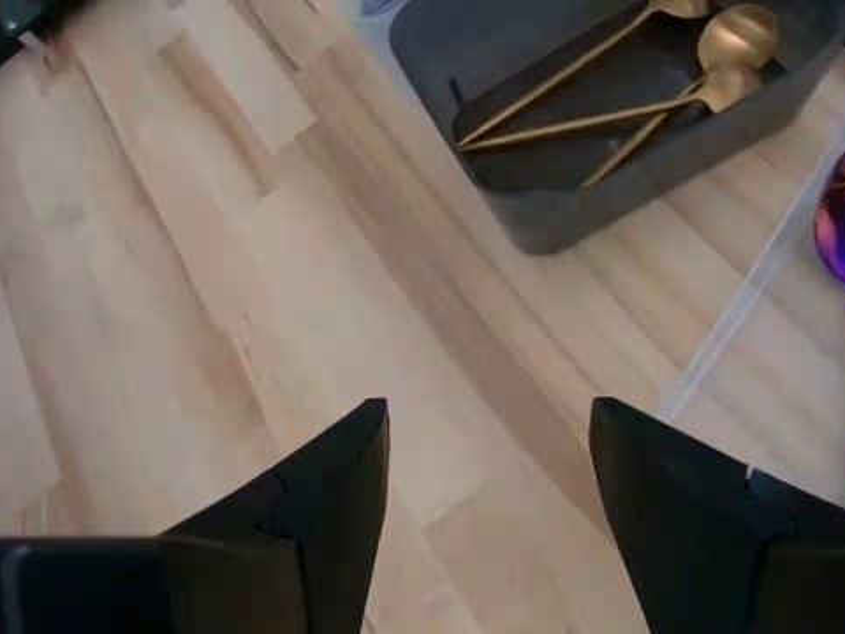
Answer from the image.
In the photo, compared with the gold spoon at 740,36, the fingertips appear lower.
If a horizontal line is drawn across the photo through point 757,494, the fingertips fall above it.
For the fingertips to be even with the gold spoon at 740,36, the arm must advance 26 centimeters.
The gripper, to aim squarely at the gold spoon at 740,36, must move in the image up.
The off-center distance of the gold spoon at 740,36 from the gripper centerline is 15 centimeters right.
